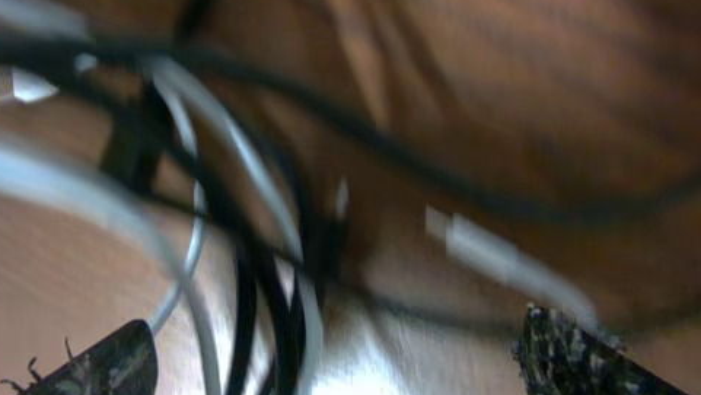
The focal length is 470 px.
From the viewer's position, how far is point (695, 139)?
4.52 inches

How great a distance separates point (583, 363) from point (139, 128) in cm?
13.3

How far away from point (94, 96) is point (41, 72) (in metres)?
0.02

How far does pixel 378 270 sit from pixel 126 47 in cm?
10.4

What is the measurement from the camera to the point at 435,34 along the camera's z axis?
0.13m

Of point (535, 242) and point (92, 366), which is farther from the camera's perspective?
point (535, 242)

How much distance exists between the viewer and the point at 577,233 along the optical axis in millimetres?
121

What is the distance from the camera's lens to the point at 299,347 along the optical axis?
0.14 m

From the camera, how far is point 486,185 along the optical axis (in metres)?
0.12

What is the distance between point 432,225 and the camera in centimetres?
12.8

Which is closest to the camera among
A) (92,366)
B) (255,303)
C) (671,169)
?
(92,366)

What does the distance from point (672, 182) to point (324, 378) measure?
4.05 inches

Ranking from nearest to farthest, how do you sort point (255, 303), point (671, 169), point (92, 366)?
point (92, 366) → point (671, 169) → point (255, 303)

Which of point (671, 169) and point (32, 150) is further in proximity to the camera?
point (32, 150)

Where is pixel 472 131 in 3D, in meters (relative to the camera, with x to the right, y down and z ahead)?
(0.032, -0.017, 0.125)

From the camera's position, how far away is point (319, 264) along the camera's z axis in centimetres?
13.5

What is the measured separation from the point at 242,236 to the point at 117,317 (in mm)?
52

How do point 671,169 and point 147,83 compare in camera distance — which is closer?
point 671,169

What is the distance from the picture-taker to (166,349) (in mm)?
146

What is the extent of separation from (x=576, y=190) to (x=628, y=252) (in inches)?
0.76

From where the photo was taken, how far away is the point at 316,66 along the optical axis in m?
0.13

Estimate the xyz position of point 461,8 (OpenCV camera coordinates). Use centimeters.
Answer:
(2.9, -4.9, 12.4)

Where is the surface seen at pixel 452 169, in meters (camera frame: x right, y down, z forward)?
(0.027, -0.007, 0.126)
